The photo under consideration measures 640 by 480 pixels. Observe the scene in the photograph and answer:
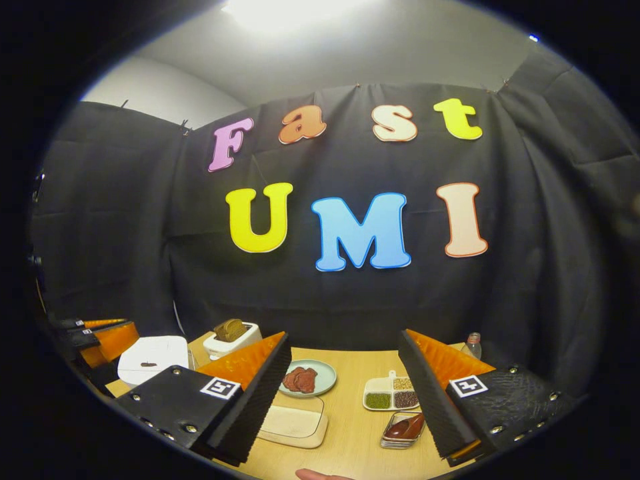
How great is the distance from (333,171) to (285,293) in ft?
1.991

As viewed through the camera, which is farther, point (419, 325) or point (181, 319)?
point (181, 319)

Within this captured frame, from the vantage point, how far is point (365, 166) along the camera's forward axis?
0.823 m

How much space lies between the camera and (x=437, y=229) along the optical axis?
0.741 meters

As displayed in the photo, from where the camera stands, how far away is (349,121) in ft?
2.802

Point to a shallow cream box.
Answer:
(293,420)

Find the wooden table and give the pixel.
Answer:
[349,440]

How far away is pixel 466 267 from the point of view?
0.702 metres

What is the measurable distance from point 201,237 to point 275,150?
1.927 ft

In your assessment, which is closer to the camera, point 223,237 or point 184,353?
point 184,353

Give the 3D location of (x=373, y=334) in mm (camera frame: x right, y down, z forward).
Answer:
(208, 439, 785)

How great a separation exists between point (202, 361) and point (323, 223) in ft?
2.781

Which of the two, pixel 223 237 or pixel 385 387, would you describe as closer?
pixel 385 387

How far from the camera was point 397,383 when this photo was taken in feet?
1.640

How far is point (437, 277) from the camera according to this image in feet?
2.404

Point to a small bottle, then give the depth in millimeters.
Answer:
(473, 345), 390 millimeters

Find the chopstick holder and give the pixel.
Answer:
[403, 429]

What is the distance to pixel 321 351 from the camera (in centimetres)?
79.3

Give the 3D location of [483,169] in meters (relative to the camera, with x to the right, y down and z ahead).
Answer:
(0.698, -0.362, 0.690)

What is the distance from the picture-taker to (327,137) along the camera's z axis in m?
0.868

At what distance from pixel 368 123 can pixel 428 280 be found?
820mm
